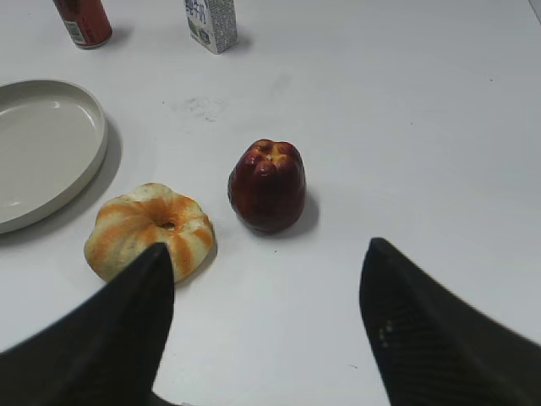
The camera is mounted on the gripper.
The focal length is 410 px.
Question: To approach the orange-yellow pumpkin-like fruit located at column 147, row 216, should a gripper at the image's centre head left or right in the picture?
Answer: Left.

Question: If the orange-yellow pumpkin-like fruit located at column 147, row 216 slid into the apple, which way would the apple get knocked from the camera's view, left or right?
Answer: Right.

